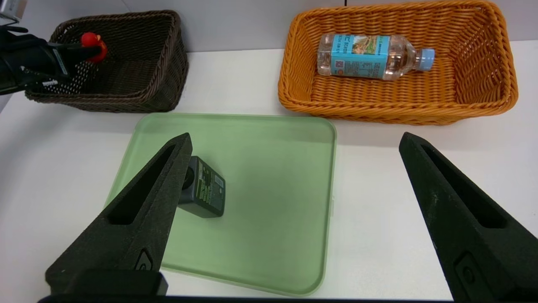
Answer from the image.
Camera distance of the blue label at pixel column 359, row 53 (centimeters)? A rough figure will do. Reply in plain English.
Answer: The blue label at pixel column 359, row 53 has a depth from the camera of 42 centimeters.
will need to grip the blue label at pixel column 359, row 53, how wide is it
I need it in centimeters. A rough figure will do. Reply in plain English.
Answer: The blue label at pixel column 359, row 53 has a width of 8 centimeters.
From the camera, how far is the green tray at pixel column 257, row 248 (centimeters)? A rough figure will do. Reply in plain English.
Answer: The green tray at pixel column 257, row 248 appears at a camera distance of 39 centimeters.
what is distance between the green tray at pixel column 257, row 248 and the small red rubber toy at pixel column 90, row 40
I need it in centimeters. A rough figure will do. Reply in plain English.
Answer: The real-world distance between the green tray at pixel column 257, row 248 and the small red rubber toy at pixel column 90, row 40 is approximately 47 centimeters.
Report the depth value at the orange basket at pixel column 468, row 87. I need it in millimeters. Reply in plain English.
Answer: The orange basket at pixel column 468, row 87 appears at a camera distance of 397 millimeters.
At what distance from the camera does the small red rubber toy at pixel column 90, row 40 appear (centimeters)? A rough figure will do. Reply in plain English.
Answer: The small red rubber toy at pixel column 90, row 40 is at a depth of 49 centimeters.
